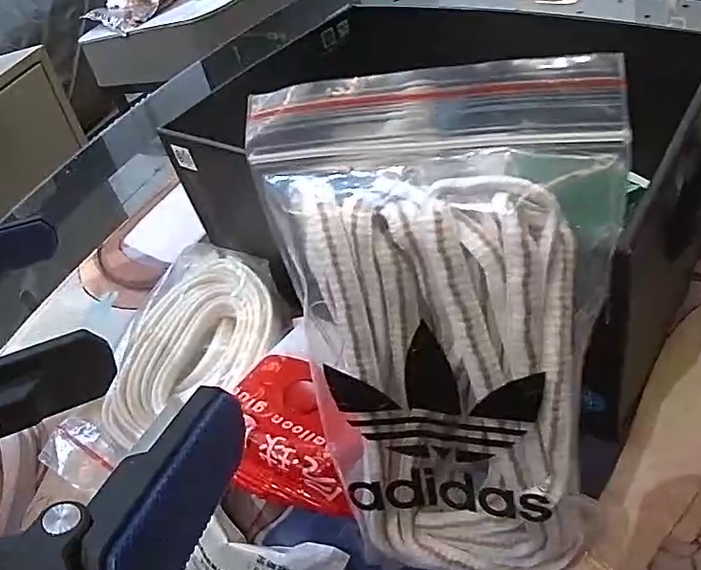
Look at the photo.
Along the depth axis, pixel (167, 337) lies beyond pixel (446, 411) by 3.5 inches.
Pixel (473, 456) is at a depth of 4.5 inches.
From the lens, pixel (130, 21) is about 47.8 inches away.
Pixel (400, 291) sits 4.3 inches from the camera.
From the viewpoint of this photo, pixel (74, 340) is 5.5 inches away.
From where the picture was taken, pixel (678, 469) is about 5.4 inches away.
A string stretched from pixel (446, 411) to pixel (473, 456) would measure 0.4 inches.
